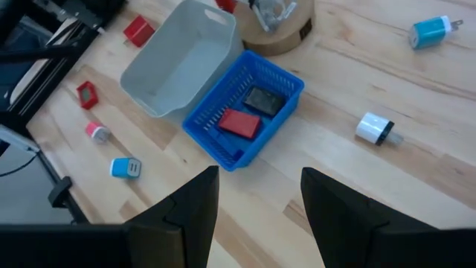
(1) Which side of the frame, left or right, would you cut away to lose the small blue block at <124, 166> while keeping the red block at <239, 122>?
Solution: Left.
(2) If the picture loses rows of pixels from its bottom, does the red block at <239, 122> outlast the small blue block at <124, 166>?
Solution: Yes.
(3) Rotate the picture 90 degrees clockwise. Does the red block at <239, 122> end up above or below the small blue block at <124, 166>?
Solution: Below.
